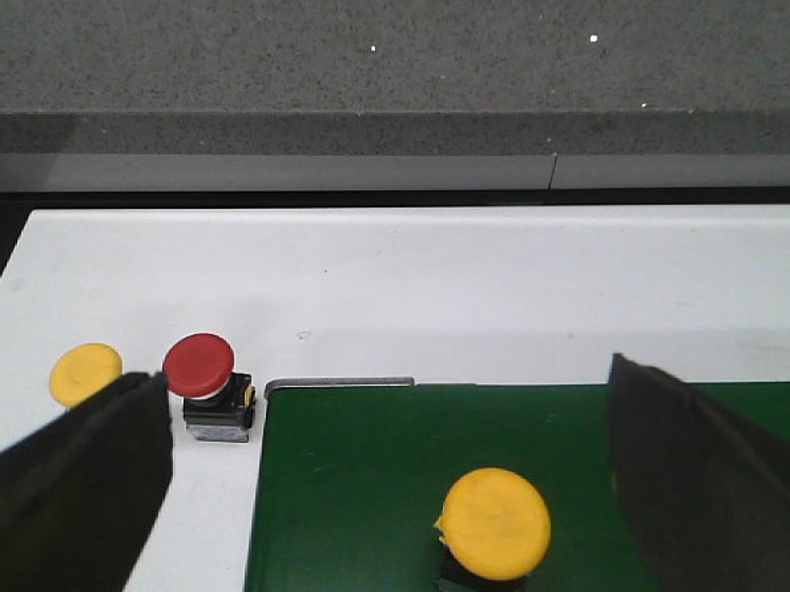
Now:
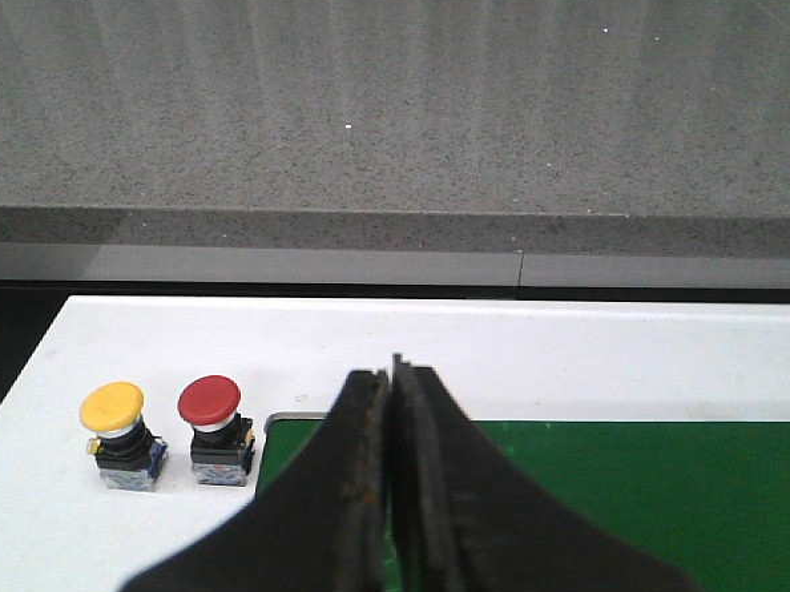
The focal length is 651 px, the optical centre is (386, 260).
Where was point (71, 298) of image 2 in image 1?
[33, 215]
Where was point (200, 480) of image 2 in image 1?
[197, 437]
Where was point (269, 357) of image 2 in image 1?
[265, 284]
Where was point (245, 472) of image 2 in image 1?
[247, 429]
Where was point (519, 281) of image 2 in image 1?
[550, 184]
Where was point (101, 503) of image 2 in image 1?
hidden
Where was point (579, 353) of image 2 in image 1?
[618, 271]
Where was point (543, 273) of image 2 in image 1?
[579, 175]
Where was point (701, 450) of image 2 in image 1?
[773, 422]
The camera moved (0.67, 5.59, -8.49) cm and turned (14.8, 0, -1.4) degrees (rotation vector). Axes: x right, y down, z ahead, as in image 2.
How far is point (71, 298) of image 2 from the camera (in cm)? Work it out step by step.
In image 1: (33, 215)
Lens distortion: small
With the camera's turn undone = (33, 215) rotated by (-14.8, 0, 1.4) degrees = (27, 376)
Disparity in y = 376 − 298 = 78 px
Pixels from centre = 376 − 260 = 116 px
Depth = (focal length × move down − pixels from centre × move ahead) / disparity = (651 × 5.59 − 116 × (-8.49)) / 78 = (3639.09 − (-984.84)) / 78 = 4623.93 / 78 = 59.3 cm
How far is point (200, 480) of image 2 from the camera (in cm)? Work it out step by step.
In image 1: (197, 437)
Lens distortion: small
With the camera's turn undone = (197, 437) rotated by (-14.8, 0, 1.4) degrees = (169, 630)
Disparity in y = 630 − 480 = 150 px
Pixels from centre = 630 − 260 = 370 px
Depth = (focal length × move down − pixels from centre × move ahead) / disparity = (651 × 5.59 − 370 × (-8.49)) / 150 = (3639.09 − (-3141.3)) / 150 = 6780.39 / 150 = 45.2 cm
